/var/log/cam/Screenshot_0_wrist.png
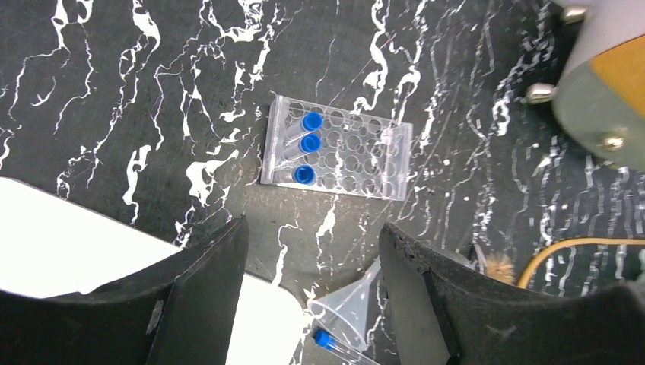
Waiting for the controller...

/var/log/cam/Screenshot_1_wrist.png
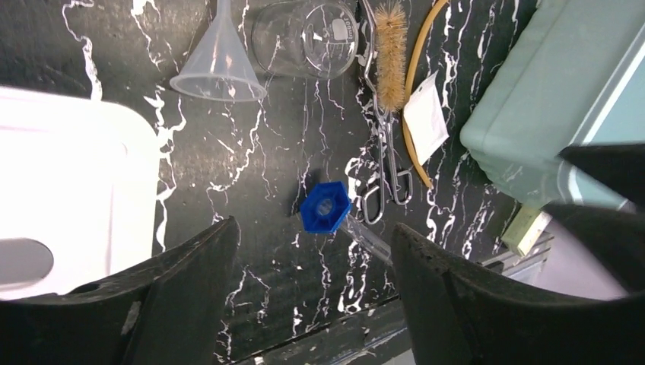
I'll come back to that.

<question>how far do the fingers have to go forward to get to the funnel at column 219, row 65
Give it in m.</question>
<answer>Roughly 0.125 m.</answer>
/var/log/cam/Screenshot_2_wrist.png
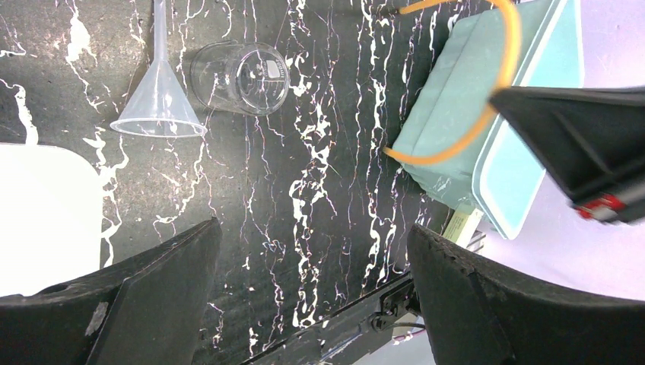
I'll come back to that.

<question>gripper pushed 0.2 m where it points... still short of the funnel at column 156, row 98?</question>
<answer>Nope.</answer>
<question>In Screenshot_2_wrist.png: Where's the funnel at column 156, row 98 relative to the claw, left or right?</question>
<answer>Left.</answer>
